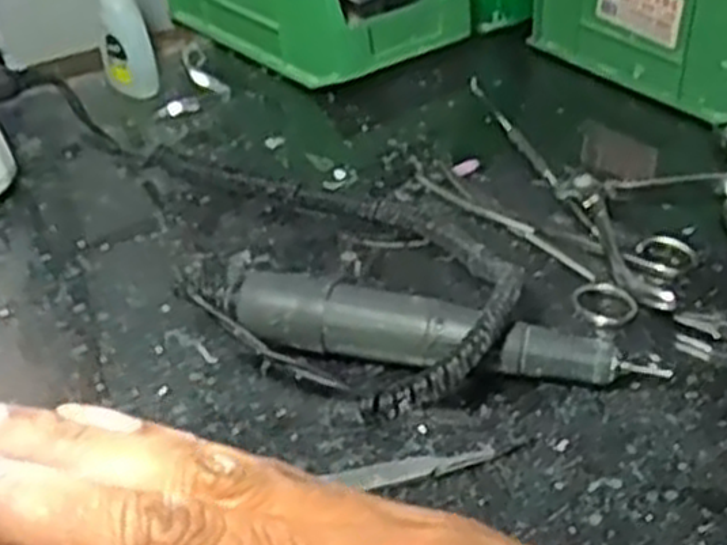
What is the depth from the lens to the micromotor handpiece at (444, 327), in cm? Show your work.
Opposite edges: (231, 300), (670, 374)
True size parallel to the image plane: about 17.2 cm
Size in pixels = sqrt((670 - 231)^2 + (374 - 300)^2) = 445 px
Focal length: about 1010 px
Distance from the camera = focal length * true size / size in pixels = 1010 * 17.2 / 445 = 39.0 cm
